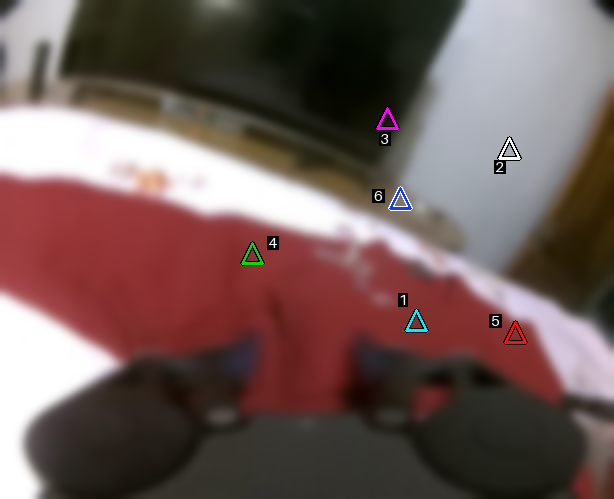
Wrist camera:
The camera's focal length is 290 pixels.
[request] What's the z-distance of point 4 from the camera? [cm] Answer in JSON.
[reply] {"value_cm": 21.0}
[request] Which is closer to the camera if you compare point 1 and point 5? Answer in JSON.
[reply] {"value": "point 1"}
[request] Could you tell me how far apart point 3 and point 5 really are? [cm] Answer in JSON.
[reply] {"value_cm": 64.0}
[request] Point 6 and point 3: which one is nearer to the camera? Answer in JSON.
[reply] {"value": "point 3"}
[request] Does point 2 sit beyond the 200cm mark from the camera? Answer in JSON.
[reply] {"value": false}
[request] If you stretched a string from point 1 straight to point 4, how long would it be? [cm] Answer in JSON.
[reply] {"value_cm": 15.0}
